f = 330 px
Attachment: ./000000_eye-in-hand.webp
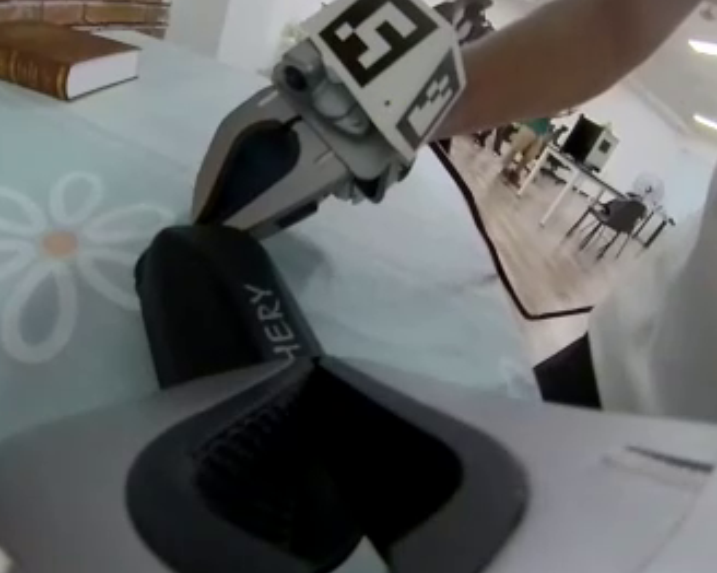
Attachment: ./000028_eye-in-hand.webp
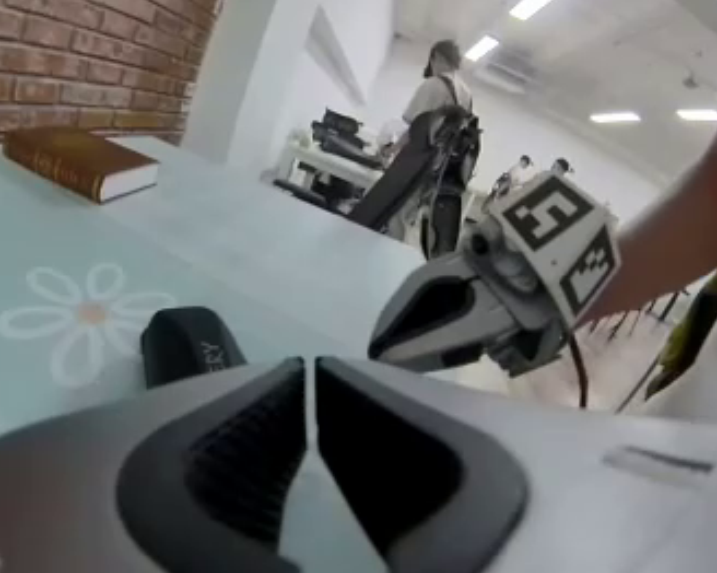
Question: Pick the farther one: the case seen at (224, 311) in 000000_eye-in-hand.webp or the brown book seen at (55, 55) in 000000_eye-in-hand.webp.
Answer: The brown book.

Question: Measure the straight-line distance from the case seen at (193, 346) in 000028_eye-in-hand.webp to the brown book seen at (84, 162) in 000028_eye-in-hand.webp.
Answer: About 37.1 cm.

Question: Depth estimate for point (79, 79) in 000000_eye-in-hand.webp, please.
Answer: About 22.6 cm.

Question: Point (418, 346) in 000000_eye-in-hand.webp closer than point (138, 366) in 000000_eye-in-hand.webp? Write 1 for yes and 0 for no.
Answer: 0

